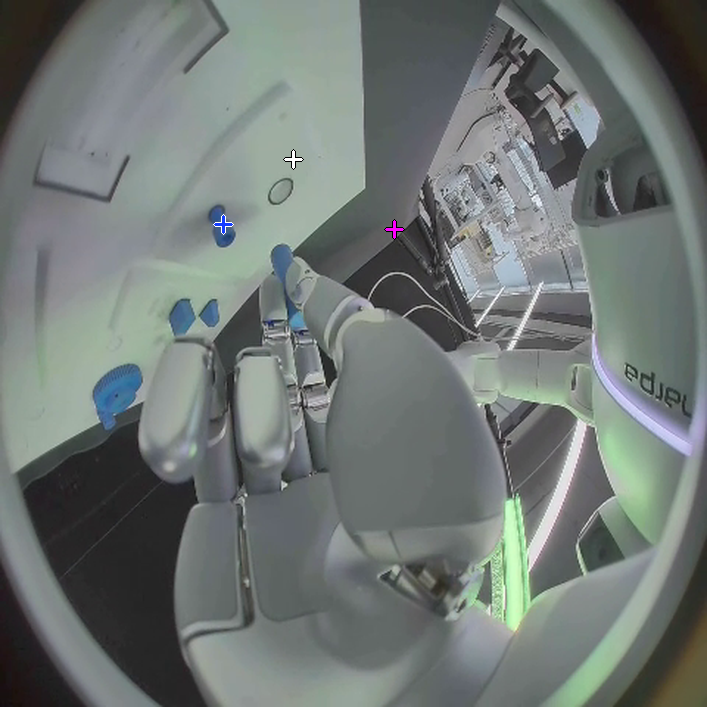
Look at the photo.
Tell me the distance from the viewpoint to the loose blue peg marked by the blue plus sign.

Close to 0.098 metres.

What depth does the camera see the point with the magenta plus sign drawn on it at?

0.482 metres from the camera.

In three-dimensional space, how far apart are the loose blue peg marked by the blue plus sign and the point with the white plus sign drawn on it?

roughly 0.062 metres

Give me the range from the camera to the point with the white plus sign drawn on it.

0.113 metres.

